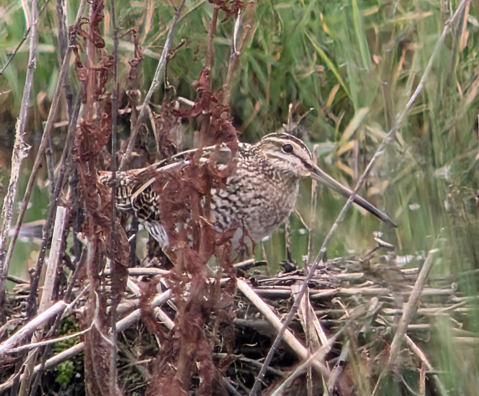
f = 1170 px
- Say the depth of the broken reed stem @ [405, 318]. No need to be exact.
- It's about 669 mm away.
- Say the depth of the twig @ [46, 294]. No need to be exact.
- It's about 726 mm away.
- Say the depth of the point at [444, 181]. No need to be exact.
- It's about 597 mm away.
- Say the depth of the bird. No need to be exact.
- It's about 840 mm away.
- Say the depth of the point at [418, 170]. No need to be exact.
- It's about 606 mm away.
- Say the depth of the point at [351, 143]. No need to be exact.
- It's about 1077 mm away.
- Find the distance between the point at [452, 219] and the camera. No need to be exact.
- The point at [452, 219] sits about 592 mm away.
